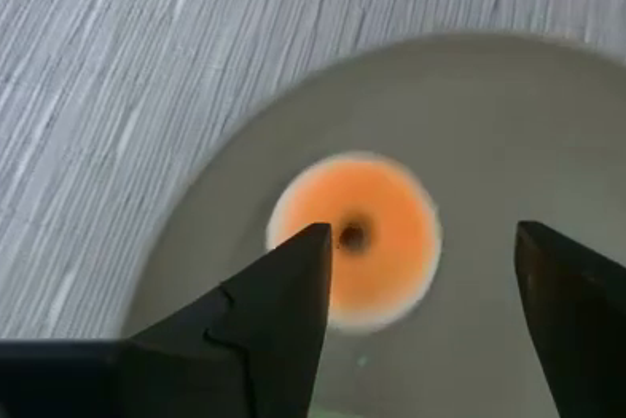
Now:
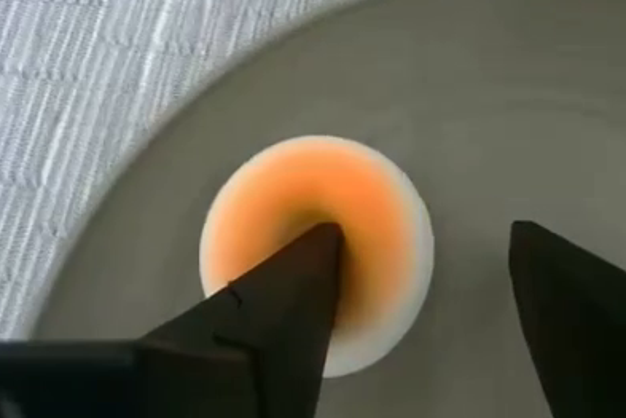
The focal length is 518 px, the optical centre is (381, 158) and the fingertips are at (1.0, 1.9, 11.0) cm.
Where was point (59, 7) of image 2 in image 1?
[135, 20]
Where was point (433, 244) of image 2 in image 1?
[441, 238]
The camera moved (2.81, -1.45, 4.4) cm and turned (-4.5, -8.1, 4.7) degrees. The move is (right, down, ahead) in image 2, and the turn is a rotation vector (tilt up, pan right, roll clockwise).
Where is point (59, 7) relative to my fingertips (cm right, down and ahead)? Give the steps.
Match in image 1: (135, 20)
Lens distortion: small
Without the rotation = (135, 20) rotated by (4.5, 8.1, -4.7) degrees = (204, 2)
Shift in x = 204 - 59 = 145 px
Pixels from centre = 204 - 381 = -177 px
Depth = (focal length × move right - pixels from centre × move ahead) / shift = (518 × 2.81 - (-177) × 4.4) / 145 = (1455.58 - (-778.8)) / 145 = 2234.38 / 145 = 15.4 cm
Right of the camera ≈ -9.7 cm
Down from the camera ≈ -4.6 cm
Offset = (right, down, depth) - fingertips = (-9.7, -4.6, 15.4) - (1.0, 1.9, 11.0) = (-10.7, -6.5, 4.4) cm
Is that point where the fingertips would close? no
